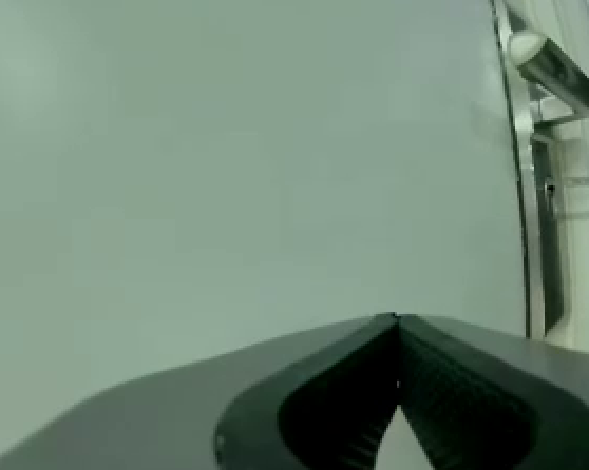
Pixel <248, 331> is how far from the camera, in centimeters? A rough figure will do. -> 13 centimeters
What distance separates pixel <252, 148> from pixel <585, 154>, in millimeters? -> 318 millimeters
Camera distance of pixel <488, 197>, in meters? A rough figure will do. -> 0.19 meters
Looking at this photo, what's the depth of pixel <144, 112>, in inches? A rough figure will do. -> 5 inches
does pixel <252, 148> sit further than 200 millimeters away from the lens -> no
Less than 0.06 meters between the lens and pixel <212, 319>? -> no
